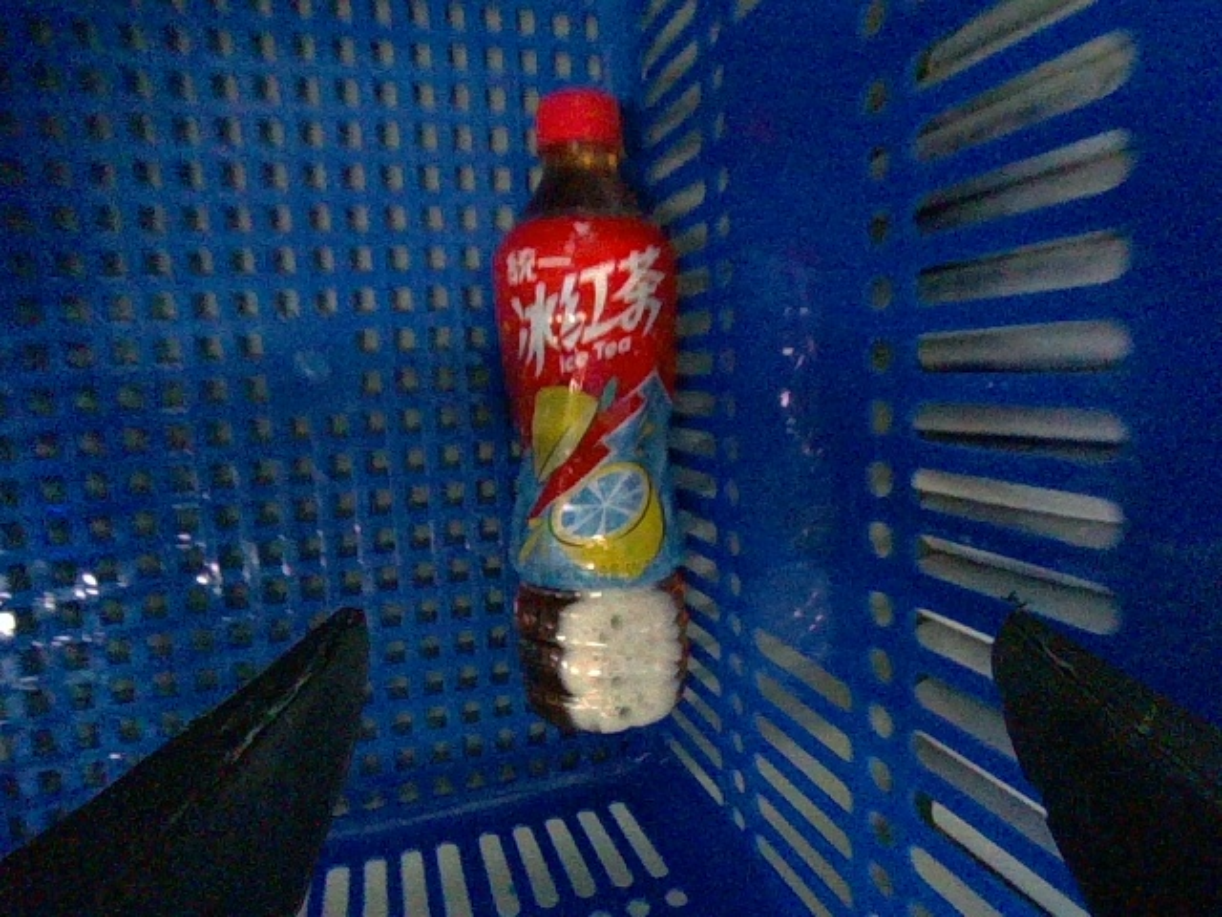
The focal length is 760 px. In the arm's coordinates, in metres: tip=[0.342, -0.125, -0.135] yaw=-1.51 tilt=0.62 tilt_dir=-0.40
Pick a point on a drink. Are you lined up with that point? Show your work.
Drink: at (583, 266)
Where the gripper would land if lowered vertically: (463, 533)
Offset right in the picture: about 0.026 m
Offset up in the picture: about 0.090 m
Picture right, in the arm's axes = (cos(yaw), sin(yaw)) = (cos(-1.51), sin(-1.51)) = (0.061, -0.998)
Picture up, in the arm's axes = (-sin(yaw), cos(yaw)) = (0.998, 0.061)
Move = offset right * picture right + offset up * picture up = 0.026 * (0.061, -0.998) + 0.090 * (0.998, 0.061) = (0.091, -0.020) m
Target = tip + move = (0.342, -0.125) + (0.091, -0.020) = (0.433, -0.145) m
Length of the move = sqrt(0.091^2 + (-0.020)^2) = 0.093 m
Lined up (within 0.02 m)? 0.093 >= 0.02, so no
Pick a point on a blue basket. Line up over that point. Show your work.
Blue basket: at (940, 211)
Where the gripper would land if lowered vertically: (463, 533)
Offset right in the picture: about 0.075 m
Offset up in the picture: about 0.080 m
Picture right, in the arm's axes = (cos(yaw), sin(yaw)) = (cos(-1.51), sin(-1.51)) = (0.061, -0.998)
Picture up, in the arm's axes = (-sin(yaw), cos(yaw)) = (0.998, 0.061)
Move = offset right * picture right + offset up * picture up = 0.075 * (0.061, -0.998) + 0.080 * (0.998, 0.061) = (0.084, -0.070) m
Target = tip + move = (0.342, -0.125) + (0.084, -0.070) = (0.426, -0.195) m
Length of the move = sqrt(0.084^2 + (-0.070)^2) = 0.109 m
Lined up before moving (within 0.02 m)? 0.109 >= 0.02, so no
